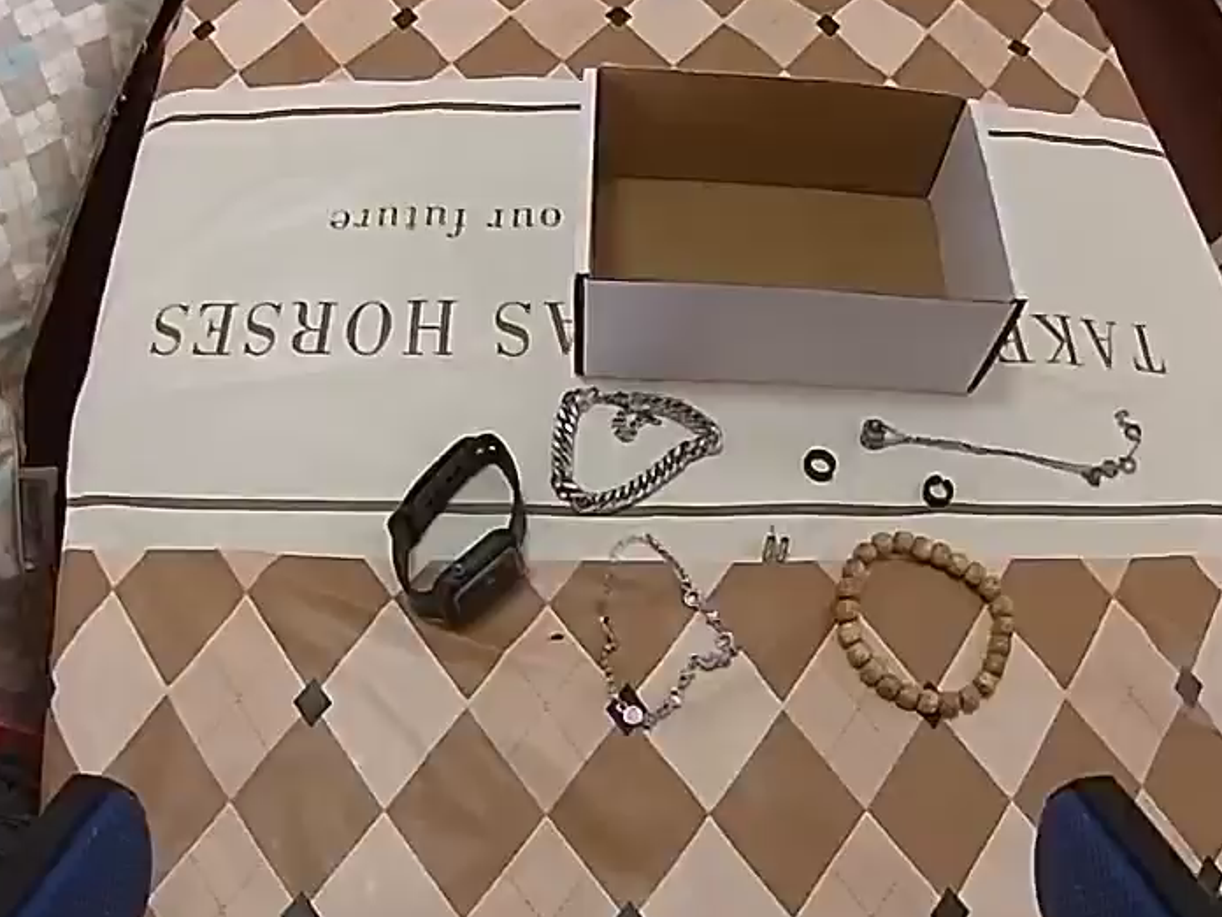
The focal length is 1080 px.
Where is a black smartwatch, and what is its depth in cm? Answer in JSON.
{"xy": [467, 587], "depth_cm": 40.2}
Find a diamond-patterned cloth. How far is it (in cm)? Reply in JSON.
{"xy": [418, 856], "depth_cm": 37.0}
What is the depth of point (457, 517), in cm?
43.1
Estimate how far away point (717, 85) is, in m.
0.464
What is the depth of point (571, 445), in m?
0.447
